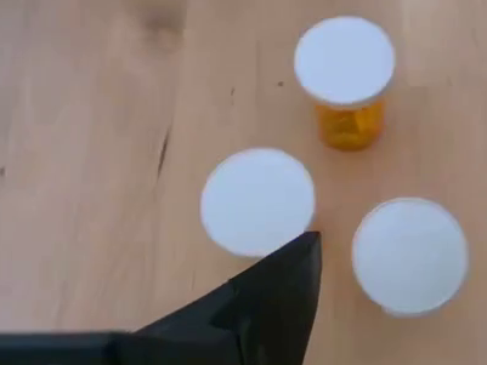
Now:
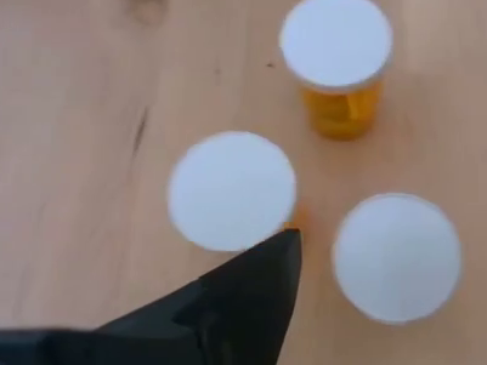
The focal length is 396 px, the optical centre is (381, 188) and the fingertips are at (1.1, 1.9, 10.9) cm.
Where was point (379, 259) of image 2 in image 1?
[395, 257]
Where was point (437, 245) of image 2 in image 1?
[447, 243]
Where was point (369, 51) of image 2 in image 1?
[375, 70]
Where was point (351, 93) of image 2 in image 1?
[361, 109]
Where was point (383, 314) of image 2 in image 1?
[399, 306]
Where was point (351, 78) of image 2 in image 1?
[361, 95]
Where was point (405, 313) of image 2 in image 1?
[419, 305]
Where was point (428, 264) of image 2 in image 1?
[439, 261]
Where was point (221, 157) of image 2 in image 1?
[249, 172]
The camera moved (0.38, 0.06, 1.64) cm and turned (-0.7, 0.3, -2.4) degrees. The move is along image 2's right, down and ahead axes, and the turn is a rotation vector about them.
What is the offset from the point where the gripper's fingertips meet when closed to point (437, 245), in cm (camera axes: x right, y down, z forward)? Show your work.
In image 1: (447, 243)
Lens distortion: small
Without the rotation = (447, 243) rotated by (0.7, -0.3, 2.4) degrees = (443, 241)
Shift in x = 443 - 437 = 6 px, too small to triangulate
Estimated depth ~ 13.9 cm
Right of the camera = (x - centre x) * depth / focal length = (437 - 381) * 13.9 / 396 = 2.0 cm
Down from the camera = (y - centre y) * depth / focal length = (245 - 188) * 13.9 / 396 = 2.0 cm
Offset = (right, down, depth) - fingertips = (2.0, 2.0, 13.9) - (1.1, 1.9, 10.9) = (0.9, 0.1, 3.0) cm
Between the fingers? no
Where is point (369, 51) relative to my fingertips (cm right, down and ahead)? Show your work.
In image 1: (375, 70)
Lens distortion: small
Without the rotation = (375, 70) rotated by (0.7, -0.3, 2.4) degrees = (378, 65)
Shift in y = 65 - 51 = 14 px
Pixels from centre = 65 - 188 = -123 px
Depth = (focal length * move down - pixels from centre * move ahead) / shift = (396 * 0.06 - (-123) * 1.64) / 14 = (23.76 - (-201.72)) / 14 = 225.48 / 14 = 16.1 cm
Right of the camera = (x - centre x) * depth / focal length = (369 - 381) * 16.1 / 396 = -0.5 cm
Down from the camera = (y - centre y) * depth / focal length = (51 - 188) * 16.1 / 396 = -5.6 cm
Offset = (right, down, depth) - fingertips = (-0.5, -5.6, 16.1) - (1.1, 1.9, 10.9) = (-1.6, -7.5, 5.2) cm
Between the fingers? no
